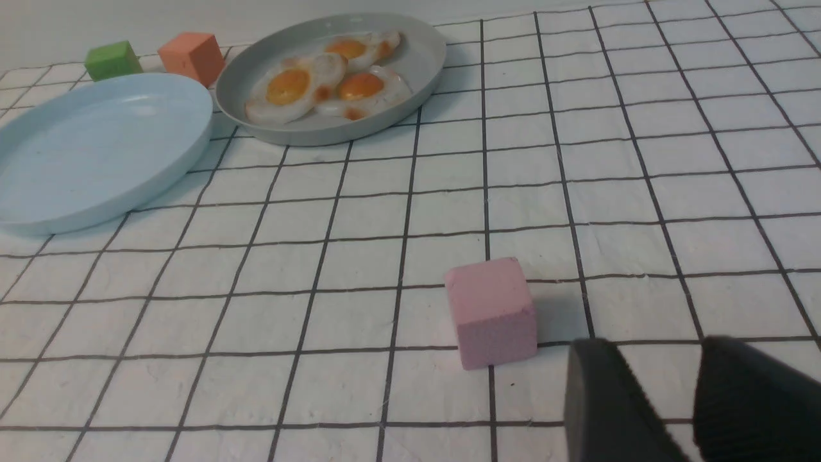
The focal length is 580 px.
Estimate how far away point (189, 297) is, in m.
0.34
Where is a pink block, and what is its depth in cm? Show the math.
Pixel: (490, 310)
Endpoints: (482, 262), (504, 363)
Apparent span = √((504 − 482)² + (363 − 262)²) = 103 px
Actual span ≈ 4.7 cm
Distance = focal length × actual span / apparent span = 580 × 4.7 / 103 = 26.5 cm
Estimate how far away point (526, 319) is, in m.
0.25
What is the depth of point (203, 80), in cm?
51.2
